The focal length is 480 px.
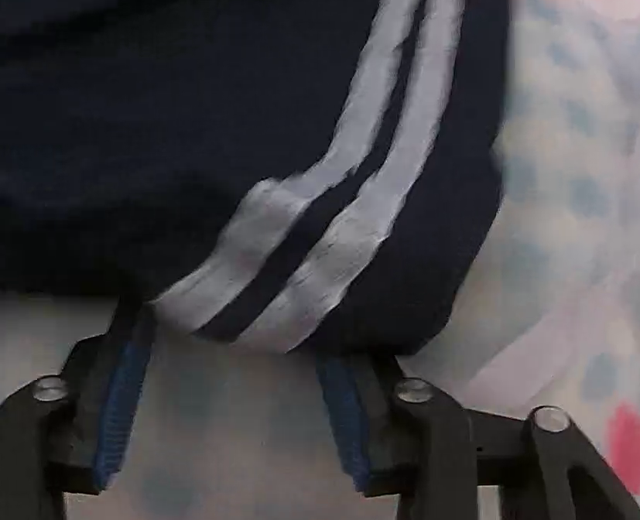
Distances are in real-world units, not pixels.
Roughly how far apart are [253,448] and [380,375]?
0.161ft

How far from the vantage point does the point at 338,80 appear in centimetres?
11.9

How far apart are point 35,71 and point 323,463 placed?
13.4cm

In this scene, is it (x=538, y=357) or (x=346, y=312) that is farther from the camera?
(x=538, y=357)

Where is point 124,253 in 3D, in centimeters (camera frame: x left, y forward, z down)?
(4.4, 10.1, -0.1)

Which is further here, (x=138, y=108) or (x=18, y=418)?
(x=138, y=108)

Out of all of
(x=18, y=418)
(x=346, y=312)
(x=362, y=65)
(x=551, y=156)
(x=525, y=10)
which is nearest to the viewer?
(x=18, y=418)

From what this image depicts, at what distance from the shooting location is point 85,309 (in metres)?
0.11

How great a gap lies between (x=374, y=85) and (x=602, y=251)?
8.9cm

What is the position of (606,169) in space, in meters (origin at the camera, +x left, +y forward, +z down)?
(-0.100, 0.141, -0.025)

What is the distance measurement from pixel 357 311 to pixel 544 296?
0.219 ft

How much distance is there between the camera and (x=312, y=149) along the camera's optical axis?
0.366 feet

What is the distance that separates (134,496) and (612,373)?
0.456 ft

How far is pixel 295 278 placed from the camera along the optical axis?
0.331 feet

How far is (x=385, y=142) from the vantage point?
0.11 metres

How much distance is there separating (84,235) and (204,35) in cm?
6.5

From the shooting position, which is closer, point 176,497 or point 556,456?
point 556,456

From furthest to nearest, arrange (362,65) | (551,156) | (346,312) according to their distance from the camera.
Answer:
(551,156) → (362,65) → (346,312)

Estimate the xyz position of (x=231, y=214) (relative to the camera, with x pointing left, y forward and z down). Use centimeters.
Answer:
(1.9, 10.2, -1.0)

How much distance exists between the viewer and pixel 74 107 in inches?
4.22

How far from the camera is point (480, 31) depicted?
0.13 m

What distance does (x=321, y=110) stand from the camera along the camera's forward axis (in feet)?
0.38

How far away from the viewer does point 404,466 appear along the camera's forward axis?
69 millimetres
